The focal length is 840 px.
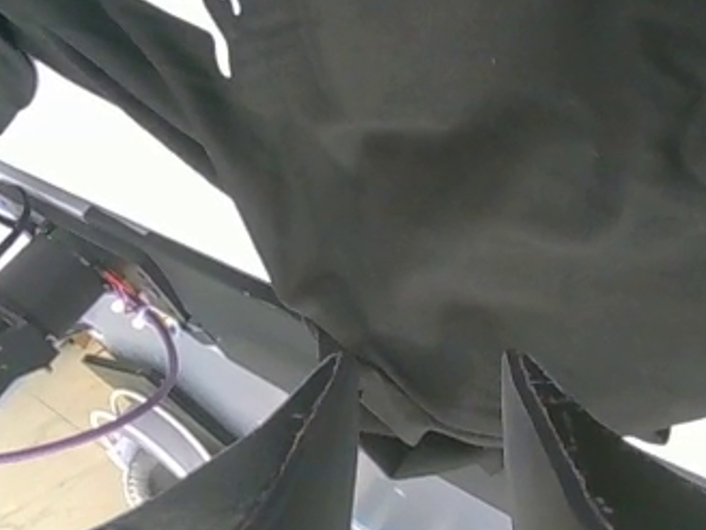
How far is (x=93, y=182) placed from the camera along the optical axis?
0.49m

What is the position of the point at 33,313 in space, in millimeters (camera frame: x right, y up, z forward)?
(-214, -32, 581)

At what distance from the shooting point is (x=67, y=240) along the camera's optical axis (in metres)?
0.60

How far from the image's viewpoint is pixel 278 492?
8.6cm

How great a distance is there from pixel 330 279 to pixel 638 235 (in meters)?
0.13

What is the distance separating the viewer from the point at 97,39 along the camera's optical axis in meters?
0.29

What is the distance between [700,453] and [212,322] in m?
0.34

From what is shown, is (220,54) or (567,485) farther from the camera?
(220,54)

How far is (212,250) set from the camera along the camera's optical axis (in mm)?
453

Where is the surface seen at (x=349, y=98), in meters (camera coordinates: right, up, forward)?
(0.000, 0.043, 0.212)

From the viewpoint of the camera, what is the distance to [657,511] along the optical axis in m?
0.08

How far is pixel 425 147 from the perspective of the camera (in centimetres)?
20.3

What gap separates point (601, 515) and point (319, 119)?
0.18 meters

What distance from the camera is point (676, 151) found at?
5.80 inches

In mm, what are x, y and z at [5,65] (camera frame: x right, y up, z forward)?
(-160, 93, 400)

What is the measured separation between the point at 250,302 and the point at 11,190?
250 millimetres

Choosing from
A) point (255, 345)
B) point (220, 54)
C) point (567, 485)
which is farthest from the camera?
point (255, 345)

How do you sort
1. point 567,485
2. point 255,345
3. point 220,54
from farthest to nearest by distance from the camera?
point 255,345 → point 220,54 → point 567,485

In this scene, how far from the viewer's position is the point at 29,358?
575mm

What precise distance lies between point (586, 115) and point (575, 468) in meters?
0.09

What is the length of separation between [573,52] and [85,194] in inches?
17.02
